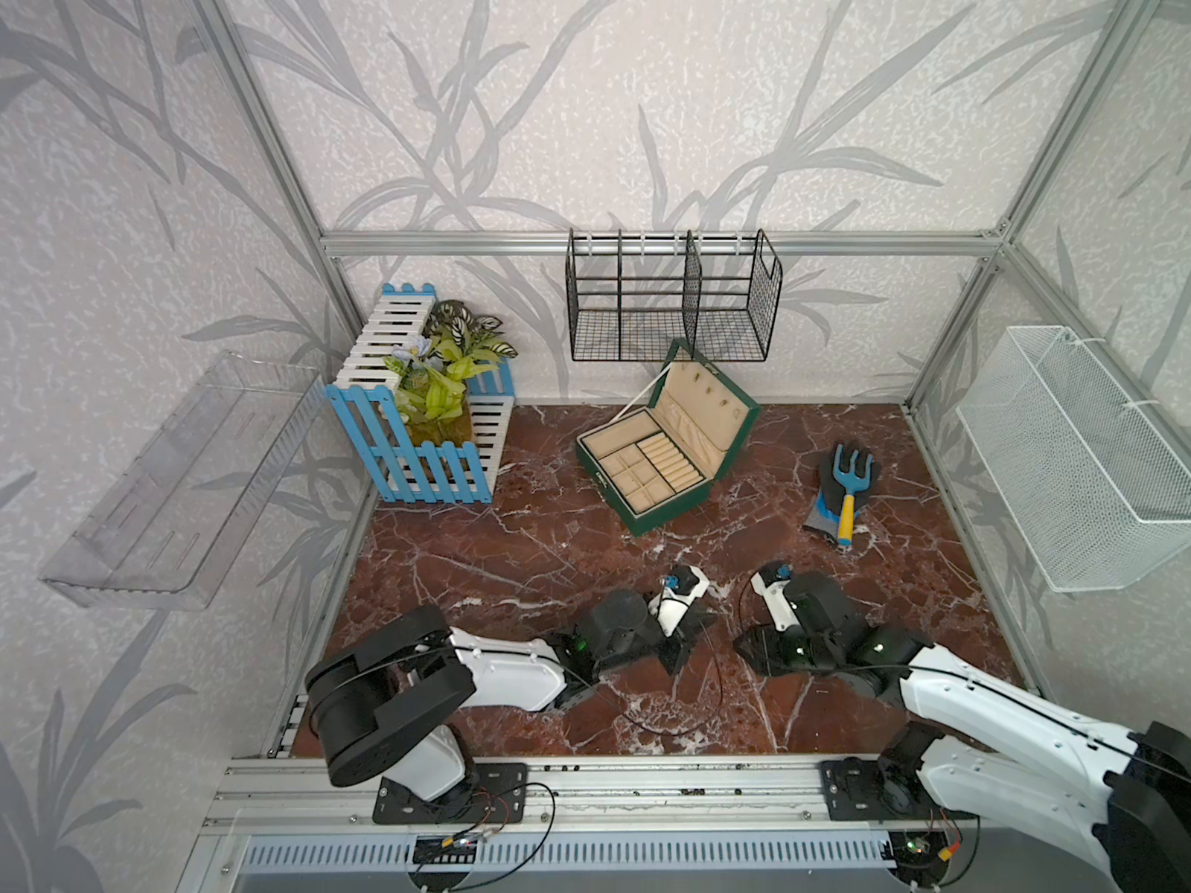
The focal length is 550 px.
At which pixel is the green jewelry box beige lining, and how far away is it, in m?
(650, 463), 1.052 m
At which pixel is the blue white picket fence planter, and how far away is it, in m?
(364, 395), 0.864 m
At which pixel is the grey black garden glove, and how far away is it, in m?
(822, 522), 1.030 m
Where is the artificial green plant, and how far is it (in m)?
(431, 372), 0.899 m
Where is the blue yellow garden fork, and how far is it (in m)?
(851, 480), 1.073 m
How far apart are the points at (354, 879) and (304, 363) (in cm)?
77.3
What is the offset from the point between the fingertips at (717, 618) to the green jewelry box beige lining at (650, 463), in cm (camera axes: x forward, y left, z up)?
25.5, 8.8, 21.8
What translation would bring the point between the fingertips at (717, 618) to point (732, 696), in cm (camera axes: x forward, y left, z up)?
4.0, -2.8, -13.2
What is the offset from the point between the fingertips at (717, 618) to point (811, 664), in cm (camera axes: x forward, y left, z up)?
-9.9, -10.4, -2.9
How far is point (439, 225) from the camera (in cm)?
95.6
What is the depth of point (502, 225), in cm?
96.2
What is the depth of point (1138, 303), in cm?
73.9
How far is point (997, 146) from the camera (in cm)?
86.3
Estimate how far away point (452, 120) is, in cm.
83.5
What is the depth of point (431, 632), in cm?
48.3
